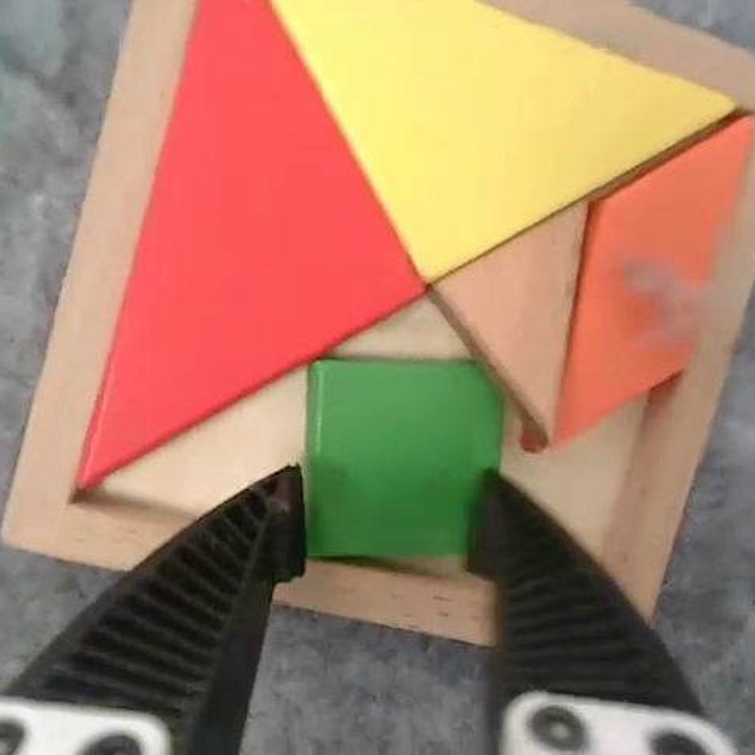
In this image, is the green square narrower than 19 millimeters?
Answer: no
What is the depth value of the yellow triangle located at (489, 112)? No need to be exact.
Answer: The yellow triangle located at (489, 112) lies at roughly 129 millimeters from the camera.
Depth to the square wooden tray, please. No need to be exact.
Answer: The square wooden tray sits 125 millimeters from the camera.
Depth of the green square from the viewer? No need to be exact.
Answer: The camera sees the green square at a depth of 133 millimeters.
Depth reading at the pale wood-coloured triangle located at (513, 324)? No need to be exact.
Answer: The camera is separated from the pale wood-coloured triangle located at (513, 324) by 131 millimeters.
